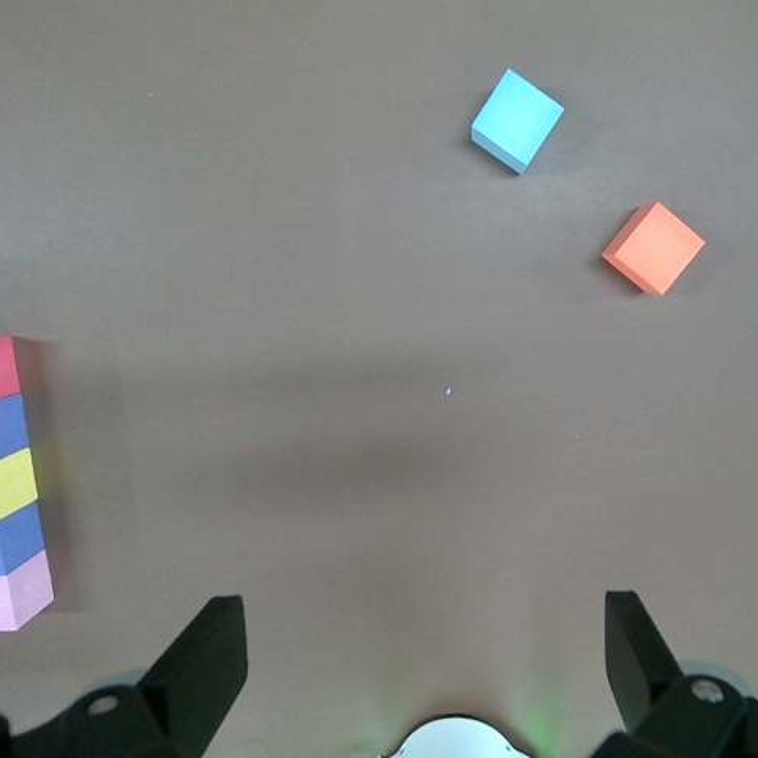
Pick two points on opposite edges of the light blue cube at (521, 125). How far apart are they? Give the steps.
Physical span ≈ 6.0 cm
Edge pixels: (487, 103), (543, 140)
Apparent span = sqrt((543 - 487)^2 + (140 - 103)^2) = 67 px
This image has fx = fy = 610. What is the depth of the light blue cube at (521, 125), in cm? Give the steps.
Depth = focal length * physical span / apparent span = 610 * 6.0 / 67 = 54.6 cm
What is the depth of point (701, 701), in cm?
10.1
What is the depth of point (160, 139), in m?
0.599
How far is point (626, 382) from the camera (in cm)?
64.1
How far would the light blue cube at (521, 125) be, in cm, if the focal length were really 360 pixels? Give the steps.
Depth = focal length * physical span / apparent span = 360 * 6.0 / 67 = 32.2 cm
